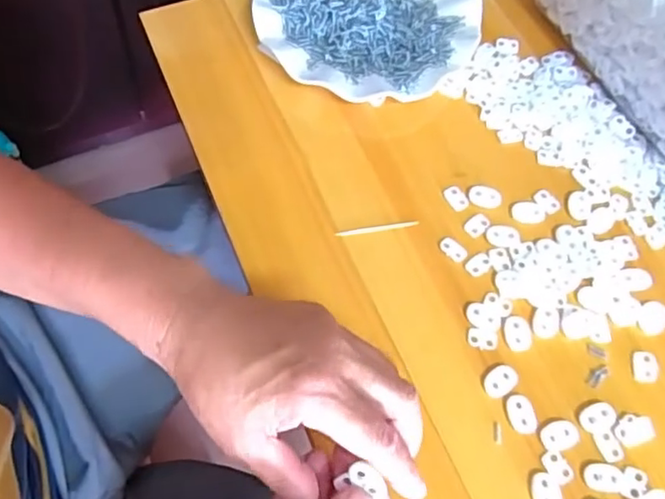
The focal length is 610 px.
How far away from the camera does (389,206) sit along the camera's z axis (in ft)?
1.502

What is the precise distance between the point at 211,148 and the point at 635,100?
324 millimetres

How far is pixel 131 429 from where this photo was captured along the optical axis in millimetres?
499

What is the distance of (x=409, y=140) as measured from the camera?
500 millimetres

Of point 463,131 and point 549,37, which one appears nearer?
point 463,131

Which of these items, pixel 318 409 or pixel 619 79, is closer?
pixel 318 409

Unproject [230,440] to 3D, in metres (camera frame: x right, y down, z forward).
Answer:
(-0.053, 0.097, 0.306)

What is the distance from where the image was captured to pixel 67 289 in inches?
12.40

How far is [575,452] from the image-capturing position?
39.7cm

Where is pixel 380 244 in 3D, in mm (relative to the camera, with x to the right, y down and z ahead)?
(32, -4, 443)

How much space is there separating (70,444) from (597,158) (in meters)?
0.451

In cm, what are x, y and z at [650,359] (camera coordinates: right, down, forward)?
(20.3, 7.1, 42.7)

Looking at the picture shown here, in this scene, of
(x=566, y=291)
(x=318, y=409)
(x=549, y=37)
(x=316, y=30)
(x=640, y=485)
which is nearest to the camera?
(x=318, y=409)

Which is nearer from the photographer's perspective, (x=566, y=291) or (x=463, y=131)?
(x=566, y=291)

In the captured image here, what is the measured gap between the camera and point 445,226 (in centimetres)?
45.5

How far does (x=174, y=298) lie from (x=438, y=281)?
0.645 ft

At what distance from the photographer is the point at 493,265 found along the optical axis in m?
0.444

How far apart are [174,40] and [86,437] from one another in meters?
0.324

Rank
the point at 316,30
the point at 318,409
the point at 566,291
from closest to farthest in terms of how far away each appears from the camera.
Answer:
the point at 318,409
the point at 566,291
the point at 316,30

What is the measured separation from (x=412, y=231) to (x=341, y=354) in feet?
0.548

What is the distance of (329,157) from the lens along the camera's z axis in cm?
46.9

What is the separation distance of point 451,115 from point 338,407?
298 millimetres

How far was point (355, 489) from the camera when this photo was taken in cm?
32.2
